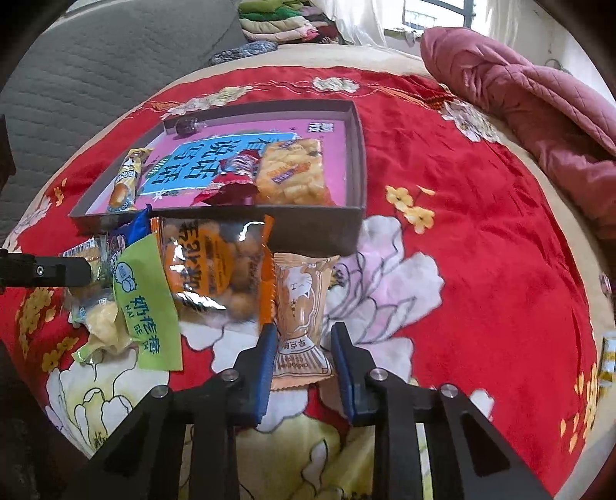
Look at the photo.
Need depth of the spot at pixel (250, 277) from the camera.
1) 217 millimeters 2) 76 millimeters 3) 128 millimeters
3
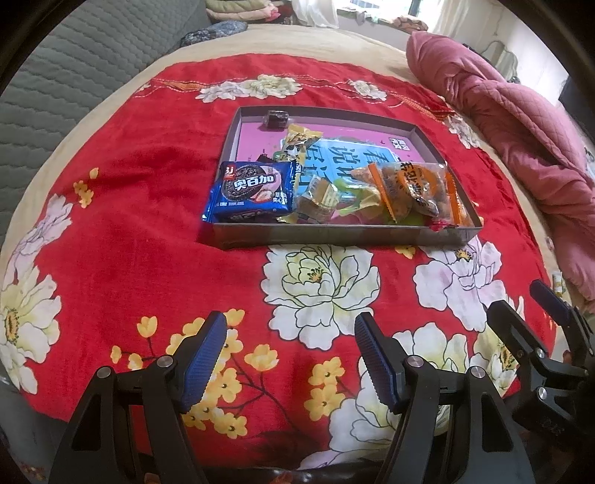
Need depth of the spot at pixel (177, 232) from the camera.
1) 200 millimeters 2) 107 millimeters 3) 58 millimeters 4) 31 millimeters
1
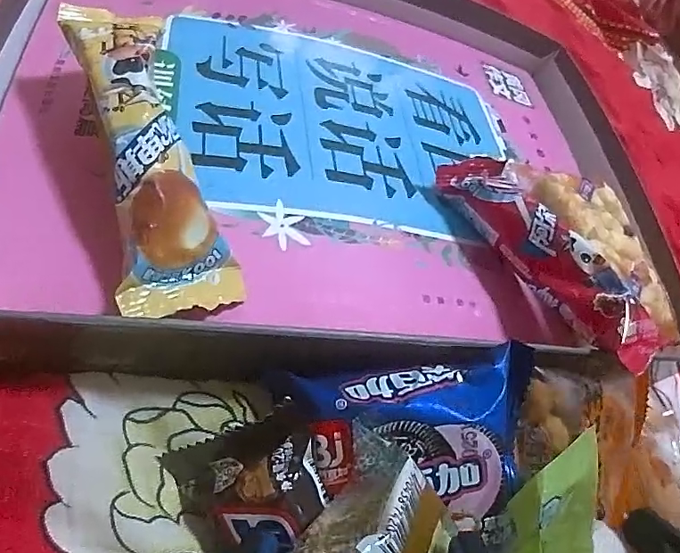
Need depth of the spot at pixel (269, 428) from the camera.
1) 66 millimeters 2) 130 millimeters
2
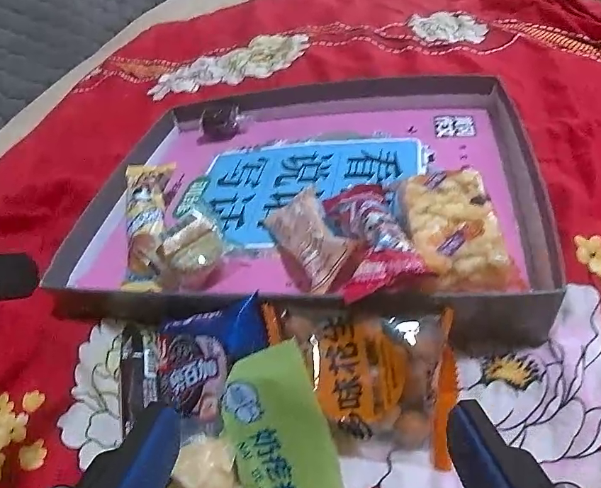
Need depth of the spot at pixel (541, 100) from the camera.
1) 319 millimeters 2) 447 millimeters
1
